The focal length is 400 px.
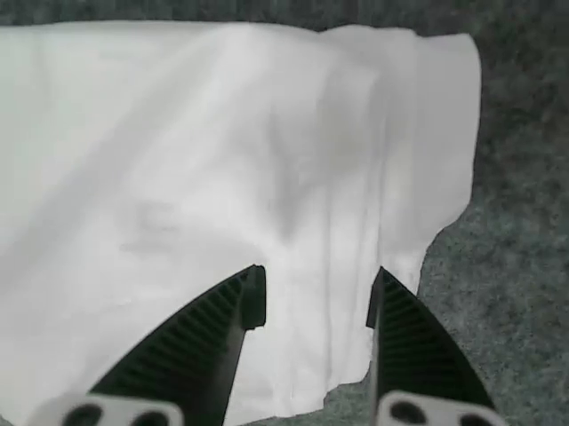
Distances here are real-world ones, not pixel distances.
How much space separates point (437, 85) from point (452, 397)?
0.092 m

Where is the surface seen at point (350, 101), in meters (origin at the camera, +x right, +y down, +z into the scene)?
(0.018, -0.035, 0.126)

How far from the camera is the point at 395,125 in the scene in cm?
13.1

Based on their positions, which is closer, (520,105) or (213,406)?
(213,406)

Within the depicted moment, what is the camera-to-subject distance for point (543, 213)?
0.149 m

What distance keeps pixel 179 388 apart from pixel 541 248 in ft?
0.461

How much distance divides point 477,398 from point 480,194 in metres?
0.088

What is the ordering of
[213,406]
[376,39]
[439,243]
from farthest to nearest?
[439,243] > [376,39] > [213,406]

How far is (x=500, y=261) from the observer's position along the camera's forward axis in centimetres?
15.7

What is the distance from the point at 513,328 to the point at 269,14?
6.11 inches

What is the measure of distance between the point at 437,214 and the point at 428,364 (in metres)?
0.066

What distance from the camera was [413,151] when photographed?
0.439 ft

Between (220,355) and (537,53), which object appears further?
(537,53)

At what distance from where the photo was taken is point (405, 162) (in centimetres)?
13.5

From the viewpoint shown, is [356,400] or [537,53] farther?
[356,400]

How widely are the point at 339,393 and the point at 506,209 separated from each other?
109mm

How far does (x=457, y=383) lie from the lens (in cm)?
8.3

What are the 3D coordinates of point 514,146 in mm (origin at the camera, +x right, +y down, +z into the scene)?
(77, -23, 141)

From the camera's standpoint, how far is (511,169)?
144 millimetres

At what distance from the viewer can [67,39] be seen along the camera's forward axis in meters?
0.118

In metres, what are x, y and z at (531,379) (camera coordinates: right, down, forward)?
(0.105, 0.073, 0.177)

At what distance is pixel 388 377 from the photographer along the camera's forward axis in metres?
0.084

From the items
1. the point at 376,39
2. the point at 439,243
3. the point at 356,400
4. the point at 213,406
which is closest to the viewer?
the point at 213,406
